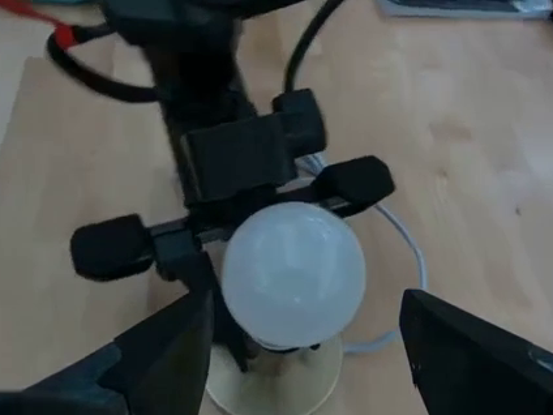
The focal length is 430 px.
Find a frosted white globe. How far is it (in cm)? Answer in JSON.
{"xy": [292, 269], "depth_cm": 16.1}
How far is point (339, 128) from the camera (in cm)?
40.1
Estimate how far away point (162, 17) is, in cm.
18.2
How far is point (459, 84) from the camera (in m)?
0.45
